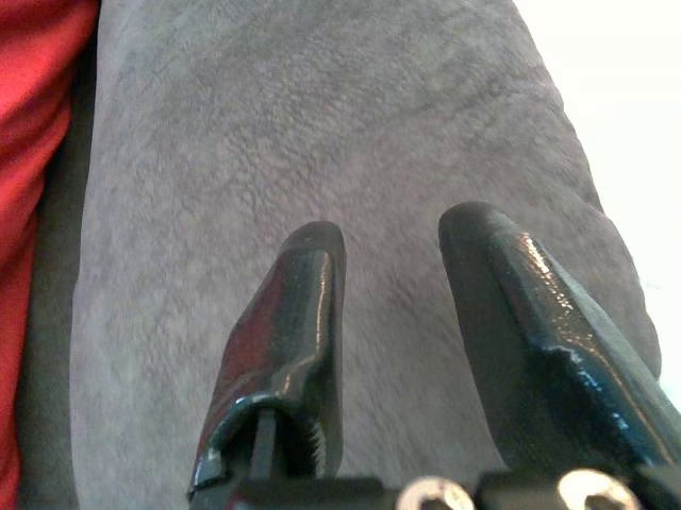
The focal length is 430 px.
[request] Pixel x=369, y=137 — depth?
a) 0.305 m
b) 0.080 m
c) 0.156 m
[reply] c) 0.156 m
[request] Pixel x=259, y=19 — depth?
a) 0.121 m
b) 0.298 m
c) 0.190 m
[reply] c) 0.190 m
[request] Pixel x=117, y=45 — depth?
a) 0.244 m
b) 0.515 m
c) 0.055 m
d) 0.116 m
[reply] a) 0.244 m
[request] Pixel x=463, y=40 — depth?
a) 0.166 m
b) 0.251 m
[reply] a) 0.166 m
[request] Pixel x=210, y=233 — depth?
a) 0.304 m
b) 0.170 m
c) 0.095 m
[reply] b) 0.170 m
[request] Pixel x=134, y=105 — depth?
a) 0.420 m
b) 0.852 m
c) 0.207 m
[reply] c) 0.207 m
